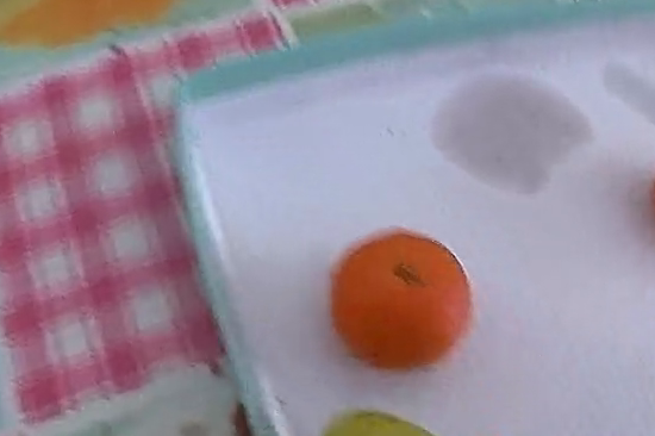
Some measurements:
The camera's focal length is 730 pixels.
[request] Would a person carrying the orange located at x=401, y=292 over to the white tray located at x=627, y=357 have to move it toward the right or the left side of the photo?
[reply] right
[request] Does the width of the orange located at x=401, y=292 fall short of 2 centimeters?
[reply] no
